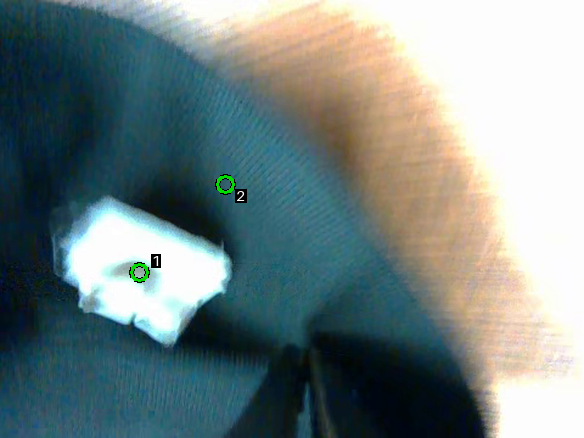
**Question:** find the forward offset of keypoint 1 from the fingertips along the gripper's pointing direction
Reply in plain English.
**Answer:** The approach depth from the fingertips to keypoint 1 is about 2.9 centimetres.

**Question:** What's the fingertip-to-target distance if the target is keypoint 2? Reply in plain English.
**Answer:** The gap between the jaw tips and keypoint 2 is about 5.1 centimetres.

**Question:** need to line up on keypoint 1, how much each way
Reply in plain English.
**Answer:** Relative to where the gripper currently aims, keypoint 1 lies 5.0 centimetres to the left and 0.7 centimetres up.

